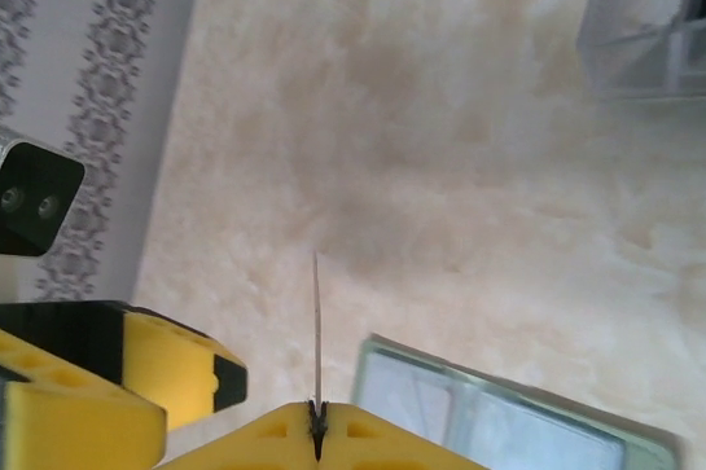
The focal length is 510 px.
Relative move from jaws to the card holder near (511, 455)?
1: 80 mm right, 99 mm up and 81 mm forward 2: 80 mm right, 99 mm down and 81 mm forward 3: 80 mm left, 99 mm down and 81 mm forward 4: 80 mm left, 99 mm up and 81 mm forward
2

